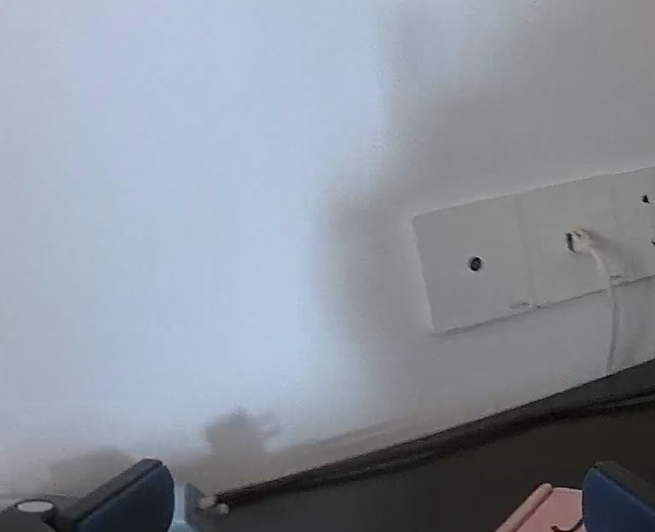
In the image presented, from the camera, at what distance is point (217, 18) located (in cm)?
44.0

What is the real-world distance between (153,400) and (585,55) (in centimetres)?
43.4

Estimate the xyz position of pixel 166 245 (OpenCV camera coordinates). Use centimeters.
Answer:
(-11.4, -1.6, 44.7)

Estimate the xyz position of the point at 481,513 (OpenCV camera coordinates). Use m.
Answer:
(0.087, 0.140, 0.339)

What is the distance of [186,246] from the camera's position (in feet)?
1.474

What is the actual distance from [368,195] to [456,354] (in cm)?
13.7

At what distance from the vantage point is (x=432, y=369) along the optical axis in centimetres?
47.7

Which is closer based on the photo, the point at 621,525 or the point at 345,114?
the point at 621,525

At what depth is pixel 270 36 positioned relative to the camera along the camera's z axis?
44.6 centimetres

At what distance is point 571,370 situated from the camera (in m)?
0.490

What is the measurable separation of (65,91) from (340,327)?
267mm

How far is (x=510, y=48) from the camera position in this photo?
47.0cm

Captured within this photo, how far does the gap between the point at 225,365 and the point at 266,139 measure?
0.539ft

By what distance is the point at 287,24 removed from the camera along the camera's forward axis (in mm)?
447

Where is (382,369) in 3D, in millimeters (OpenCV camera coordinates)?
(41, 76, 472)

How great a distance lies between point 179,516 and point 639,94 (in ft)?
1.565

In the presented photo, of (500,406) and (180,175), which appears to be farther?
(500,406)

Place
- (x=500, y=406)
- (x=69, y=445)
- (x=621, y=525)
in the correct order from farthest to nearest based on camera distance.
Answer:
(x=500, y=406)
(x=69, y=445)
(x=621, y=525)

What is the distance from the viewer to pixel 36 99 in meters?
0.426

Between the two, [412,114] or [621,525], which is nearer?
[621,525]

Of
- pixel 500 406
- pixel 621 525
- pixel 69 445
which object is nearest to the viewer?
pixel 621 525

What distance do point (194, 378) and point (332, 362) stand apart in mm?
101

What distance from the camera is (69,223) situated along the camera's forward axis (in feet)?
1.431
